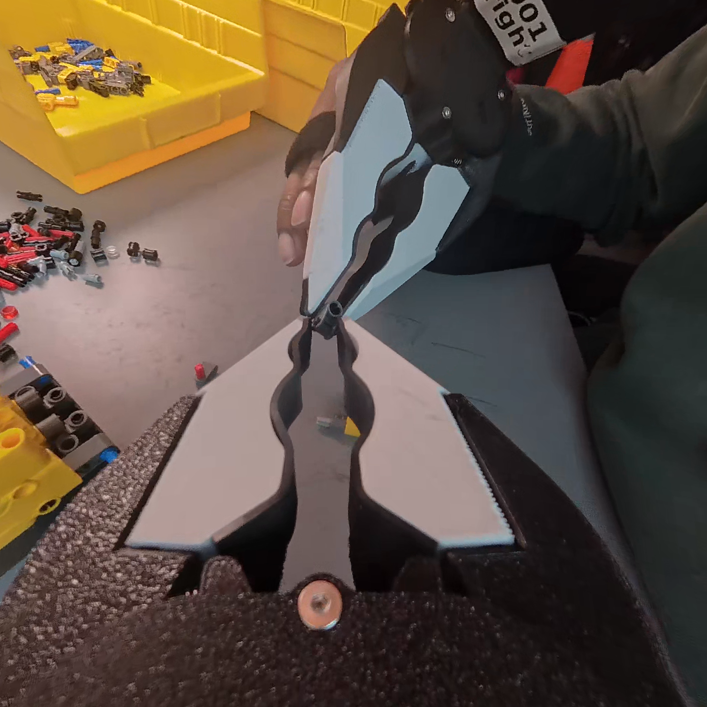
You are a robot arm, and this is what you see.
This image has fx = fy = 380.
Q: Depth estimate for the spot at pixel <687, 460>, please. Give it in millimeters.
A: 183
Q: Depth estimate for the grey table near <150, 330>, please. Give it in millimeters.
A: 225
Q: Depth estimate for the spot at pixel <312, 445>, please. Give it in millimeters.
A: 200
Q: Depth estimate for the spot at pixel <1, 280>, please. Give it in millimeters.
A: 221
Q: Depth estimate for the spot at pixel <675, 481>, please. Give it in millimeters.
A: 183
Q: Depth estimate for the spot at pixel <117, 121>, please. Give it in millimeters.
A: 263
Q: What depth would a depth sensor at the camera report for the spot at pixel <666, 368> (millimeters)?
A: 204
